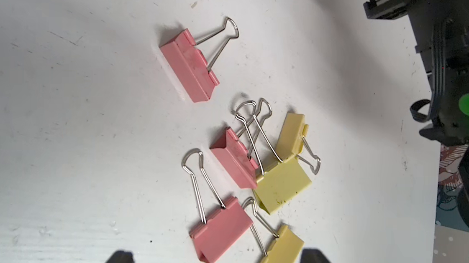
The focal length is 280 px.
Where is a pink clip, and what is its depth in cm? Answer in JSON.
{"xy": [229, 151], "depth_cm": 23.6}
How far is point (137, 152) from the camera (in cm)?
20.5
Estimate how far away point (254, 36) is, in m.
0.283
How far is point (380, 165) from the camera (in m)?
0.444
